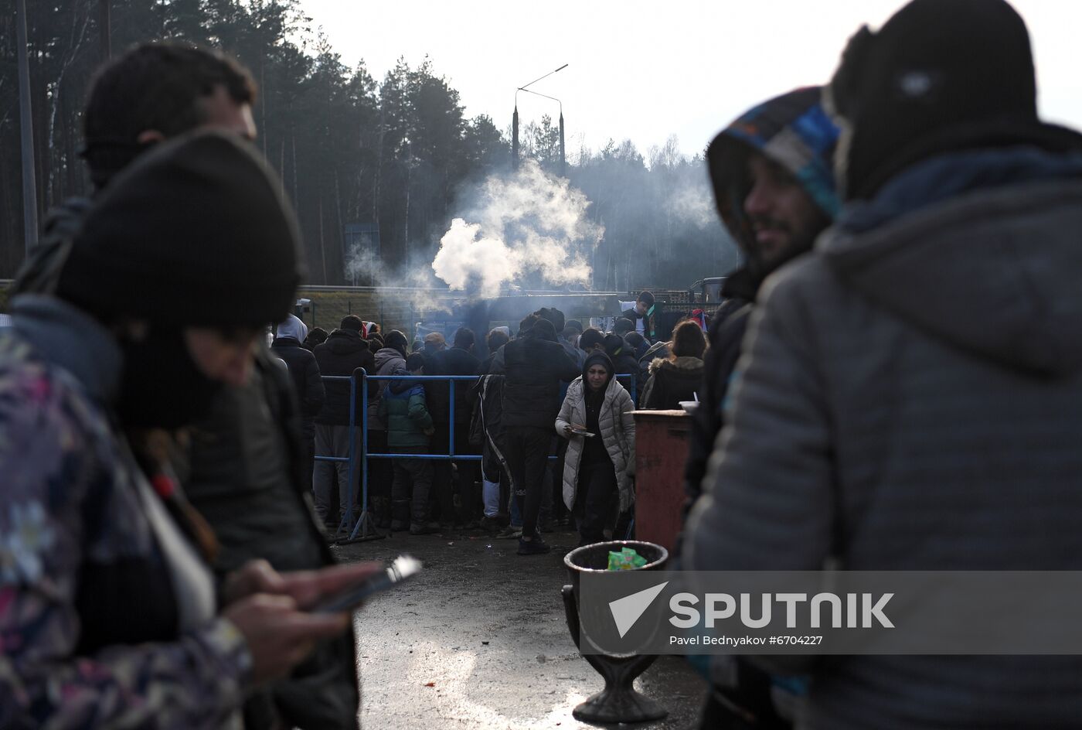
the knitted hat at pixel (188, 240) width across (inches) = 9
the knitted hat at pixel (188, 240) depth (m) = 1.47
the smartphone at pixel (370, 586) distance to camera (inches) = 62
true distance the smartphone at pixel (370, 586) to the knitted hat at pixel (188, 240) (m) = 0.40
